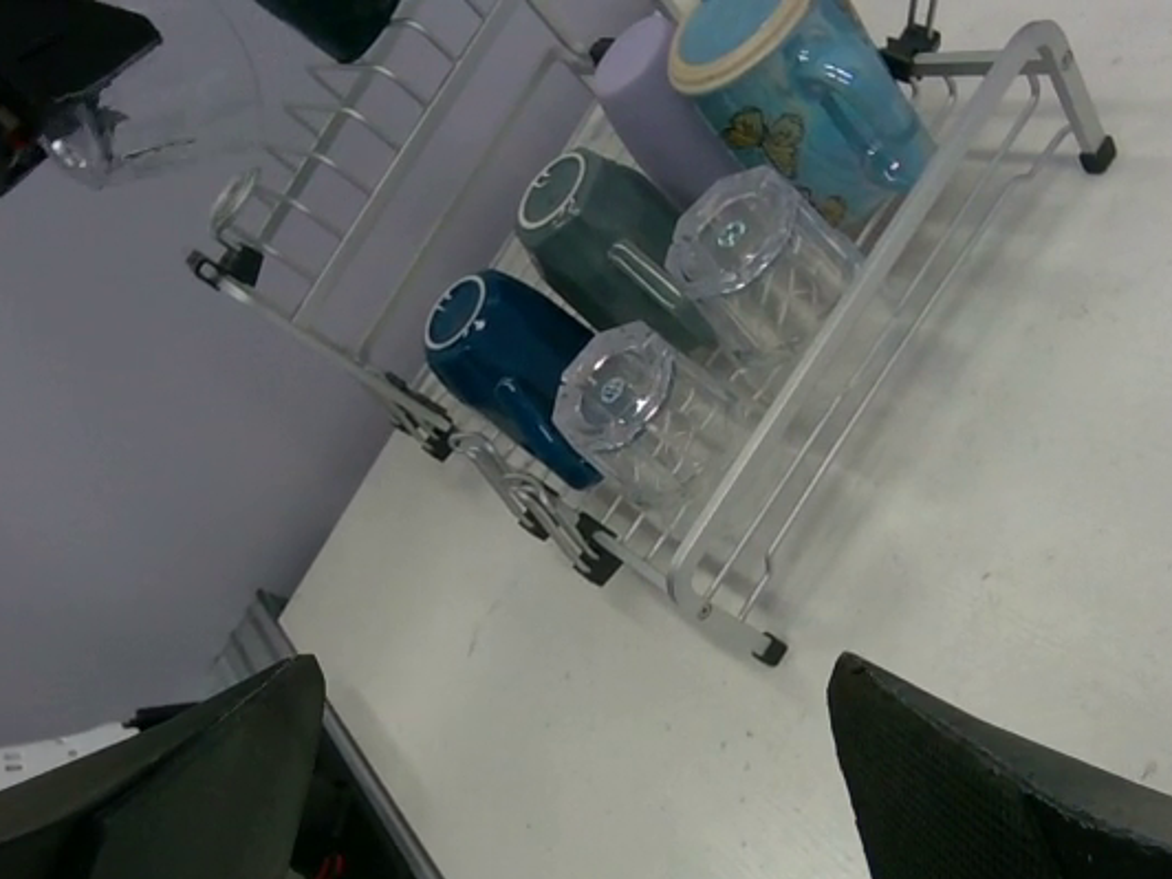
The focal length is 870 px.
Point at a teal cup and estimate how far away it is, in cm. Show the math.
Pixel: (617, 232)
Opposite edges: (578, 310), (674, 214)
Size in pixels = √((674 - 578)² + (310 - 214)²) = 136 px
True size ≈ 7.1 cm
Depth = focal length × true size / size in pixels = 870 × 7.1 / 136 = 45.4 cm
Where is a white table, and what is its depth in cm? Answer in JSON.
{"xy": [1003, 507], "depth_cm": 39.0}
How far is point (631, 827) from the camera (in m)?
0.457
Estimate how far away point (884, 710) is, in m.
0.121
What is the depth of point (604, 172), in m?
0.436
